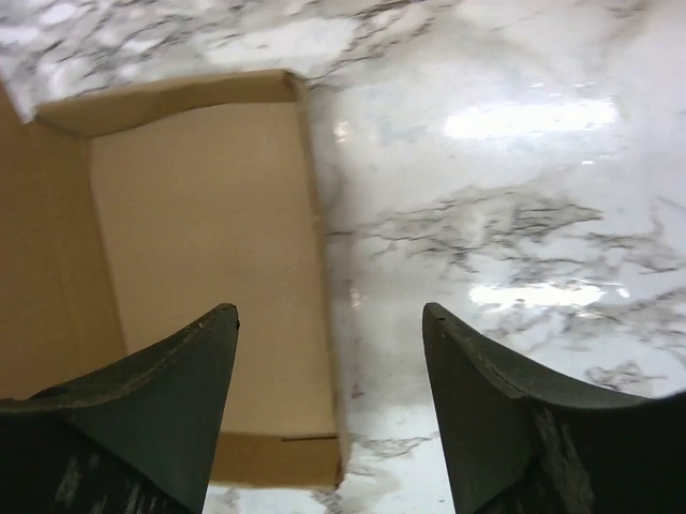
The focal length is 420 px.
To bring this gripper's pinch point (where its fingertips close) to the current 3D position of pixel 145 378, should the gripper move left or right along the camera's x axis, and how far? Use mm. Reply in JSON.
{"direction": "left", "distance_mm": 34}

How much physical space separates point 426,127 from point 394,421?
15.9 cm

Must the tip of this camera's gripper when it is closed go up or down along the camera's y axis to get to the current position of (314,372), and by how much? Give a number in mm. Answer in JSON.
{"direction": "down", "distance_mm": 44}

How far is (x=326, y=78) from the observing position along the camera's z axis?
0.670 feet

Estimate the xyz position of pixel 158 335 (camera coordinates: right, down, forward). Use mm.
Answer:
(-111, 45, 249)

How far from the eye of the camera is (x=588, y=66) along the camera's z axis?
185 millimetres

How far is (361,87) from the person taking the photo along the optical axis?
0.202 metres

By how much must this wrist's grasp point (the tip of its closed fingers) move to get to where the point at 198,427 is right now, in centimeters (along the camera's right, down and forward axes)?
(-3.2, 2.4, -4.0)

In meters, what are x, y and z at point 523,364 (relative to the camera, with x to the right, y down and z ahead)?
(0.038, 0.023, 0.090)

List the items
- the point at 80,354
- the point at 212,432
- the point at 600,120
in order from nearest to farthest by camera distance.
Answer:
the point at 212,432
the point at 600,120
the point at 80,354

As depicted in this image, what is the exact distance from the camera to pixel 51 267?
8.14 inches

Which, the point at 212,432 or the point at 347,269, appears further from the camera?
the point at 347,269

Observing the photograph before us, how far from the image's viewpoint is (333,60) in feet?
0.663

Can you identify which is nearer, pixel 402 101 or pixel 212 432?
pixel 212 432

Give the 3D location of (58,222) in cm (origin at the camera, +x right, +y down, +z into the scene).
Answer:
(-14.7, -1.9, 21.2)

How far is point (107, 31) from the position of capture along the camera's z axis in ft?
0.713

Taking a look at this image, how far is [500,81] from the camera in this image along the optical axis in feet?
0.629

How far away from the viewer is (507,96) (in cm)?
19.3

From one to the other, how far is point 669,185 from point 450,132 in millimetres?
101

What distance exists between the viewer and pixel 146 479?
81 millimetres

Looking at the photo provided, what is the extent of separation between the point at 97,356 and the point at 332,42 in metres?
0.207

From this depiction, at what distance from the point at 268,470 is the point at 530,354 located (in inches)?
6.07

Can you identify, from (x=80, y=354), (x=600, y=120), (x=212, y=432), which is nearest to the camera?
(x=212, y=432)

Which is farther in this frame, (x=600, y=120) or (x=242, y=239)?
(x=242, y=239)

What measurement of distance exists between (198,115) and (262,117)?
0.035 meters

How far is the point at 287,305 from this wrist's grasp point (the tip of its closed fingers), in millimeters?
85
